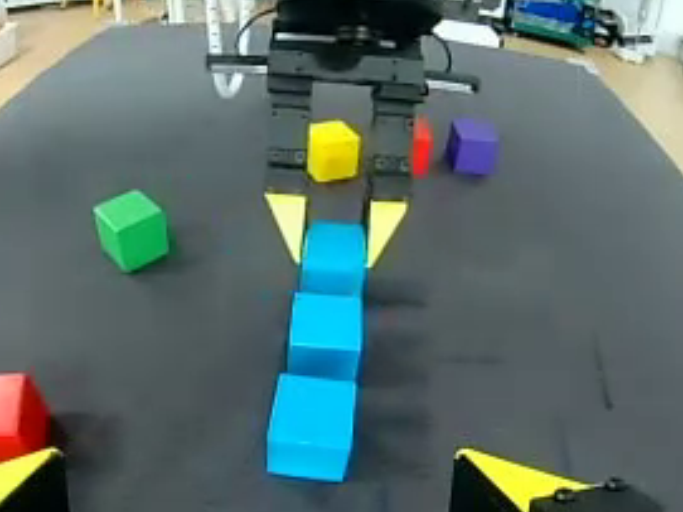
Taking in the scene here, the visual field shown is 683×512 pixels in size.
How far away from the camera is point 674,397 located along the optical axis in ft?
0.777

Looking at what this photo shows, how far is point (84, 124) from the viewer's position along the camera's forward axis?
16.32 inches

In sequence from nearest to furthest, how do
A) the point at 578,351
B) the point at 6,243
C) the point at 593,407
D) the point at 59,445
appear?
1. the point at 59,445
2. the point at 593,407
3. the point at 578,351
4. the point at 6,243

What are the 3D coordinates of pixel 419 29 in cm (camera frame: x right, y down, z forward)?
(3.6, -9.8, 21.6)

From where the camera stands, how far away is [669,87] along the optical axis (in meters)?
3.235

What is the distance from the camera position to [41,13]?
3704 mm

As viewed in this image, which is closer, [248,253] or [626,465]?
[626,465]

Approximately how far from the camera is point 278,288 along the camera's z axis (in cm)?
27.9

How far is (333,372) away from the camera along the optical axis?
0.732 ft

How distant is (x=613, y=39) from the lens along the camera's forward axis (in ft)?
11.905

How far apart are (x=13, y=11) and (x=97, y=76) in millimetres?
4817

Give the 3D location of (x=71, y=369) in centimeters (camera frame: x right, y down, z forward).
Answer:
(-12.5, 5.3, 22.2)

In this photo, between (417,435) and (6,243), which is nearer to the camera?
(417,435)

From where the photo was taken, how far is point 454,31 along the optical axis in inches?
91.17

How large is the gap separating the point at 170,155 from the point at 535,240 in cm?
26.5

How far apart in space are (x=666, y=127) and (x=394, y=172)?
10.072 feet

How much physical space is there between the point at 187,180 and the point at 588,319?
271 millimetres

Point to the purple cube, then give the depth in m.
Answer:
(470, 145), 0.376 m
